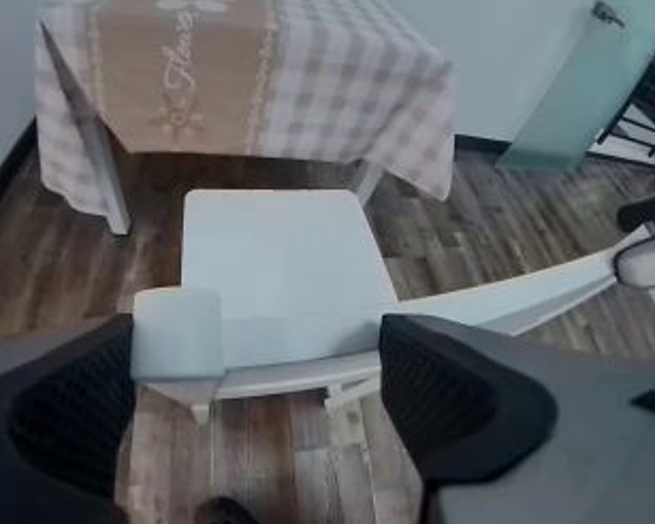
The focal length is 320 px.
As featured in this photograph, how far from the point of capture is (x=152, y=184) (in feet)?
3.48

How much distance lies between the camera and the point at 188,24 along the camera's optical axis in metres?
0.39

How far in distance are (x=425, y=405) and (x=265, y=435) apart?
34.53 inches

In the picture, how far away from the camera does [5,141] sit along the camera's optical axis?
753 mm

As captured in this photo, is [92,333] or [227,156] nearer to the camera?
[92,333]

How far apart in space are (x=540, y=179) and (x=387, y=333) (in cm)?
230.5

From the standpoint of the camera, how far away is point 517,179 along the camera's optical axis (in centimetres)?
182.0

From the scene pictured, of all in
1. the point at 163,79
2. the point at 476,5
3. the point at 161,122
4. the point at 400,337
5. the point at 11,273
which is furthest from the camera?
the point at 476,5

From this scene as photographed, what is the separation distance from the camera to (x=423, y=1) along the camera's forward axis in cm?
97.9

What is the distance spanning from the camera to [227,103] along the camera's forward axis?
1.759ft

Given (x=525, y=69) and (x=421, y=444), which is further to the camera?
(x=525, y=69)

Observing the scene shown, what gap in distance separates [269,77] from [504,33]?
130.9cm

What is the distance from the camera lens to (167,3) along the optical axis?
1.285ft

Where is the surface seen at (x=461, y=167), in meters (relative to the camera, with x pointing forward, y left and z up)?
(1.707, -0.750, 0.483)

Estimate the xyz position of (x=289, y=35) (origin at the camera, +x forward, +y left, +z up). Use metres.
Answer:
(0.447, 0.052, 0.375)

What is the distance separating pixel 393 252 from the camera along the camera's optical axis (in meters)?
1.26

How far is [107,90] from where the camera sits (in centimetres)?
44.7

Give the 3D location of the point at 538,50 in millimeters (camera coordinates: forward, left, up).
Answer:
(1269, -1099, 941)

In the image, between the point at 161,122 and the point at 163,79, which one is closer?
the point at 163,79

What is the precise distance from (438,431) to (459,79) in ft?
5.43

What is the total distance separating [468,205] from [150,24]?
153.0cm

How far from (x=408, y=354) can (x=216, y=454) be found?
872 millimetres

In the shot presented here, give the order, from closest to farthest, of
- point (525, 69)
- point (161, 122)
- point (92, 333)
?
point (92, 333)
point (161, 122)
point (525, 69)
